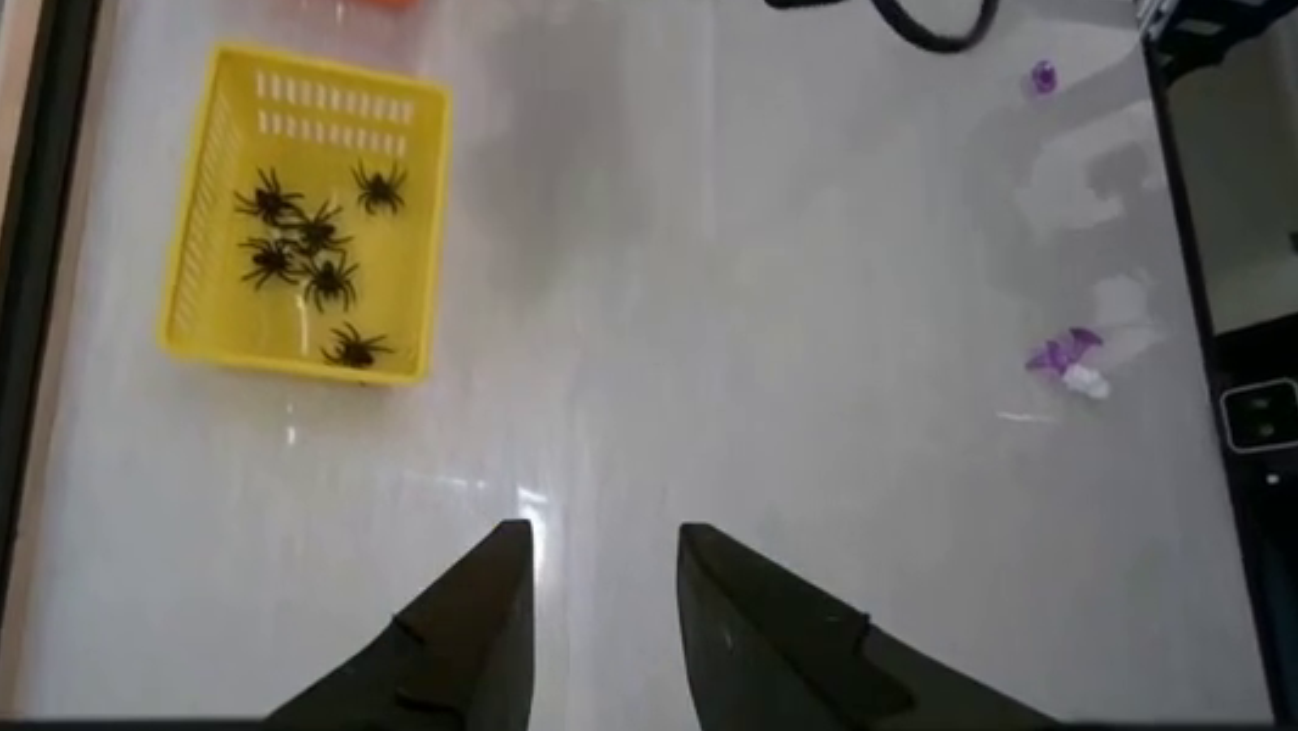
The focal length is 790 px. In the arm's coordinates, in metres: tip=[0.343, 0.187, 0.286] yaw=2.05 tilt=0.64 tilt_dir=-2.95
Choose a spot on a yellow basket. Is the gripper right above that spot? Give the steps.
Yellow basket: at (310, 210)
Where the gripper would land: (441, 607)
Offset right in the picture ~ -0.074 m
Offset up in the picture ~ 0.198 m
Picture right, in the arm's axes = (cos(yaw), sin(yaw)) = (cos(2.05), sin(2.05)) = (-0.461, 0.887)
Picture up, in the arm's axes = (-sin(yaw), cos(yaw)) = (-0.887, -0.461)
Move = offset right * picture right + offset up * picture up = -0.074 * (-0.461, 0.887) + 0.198 * (-0.887, -0.461) = (-0.142, -0.157) m
New position = tip + move = (0.343, 0.187) + (-0.142, -0.157) = (0.201, 0.030) m
Length of the move = sqrt((-0.142)**2 + (-0.157)**2) = 0.212 m
Lined up (within 0.02 m)? 0.212 >= 0.02, so no
